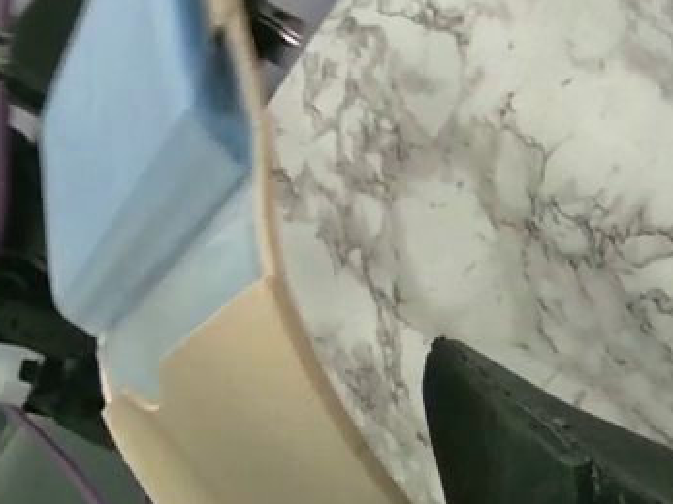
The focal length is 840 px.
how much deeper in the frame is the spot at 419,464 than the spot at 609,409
6.8 centimeters.
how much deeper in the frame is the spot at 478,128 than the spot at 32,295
12.8 centimeters.
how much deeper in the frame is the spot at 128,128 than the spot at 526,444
5.2 centimeters.
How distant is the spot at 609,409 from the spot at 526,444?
26.3 centimeters.
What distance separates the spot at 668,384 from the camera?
33.4 centimeters.
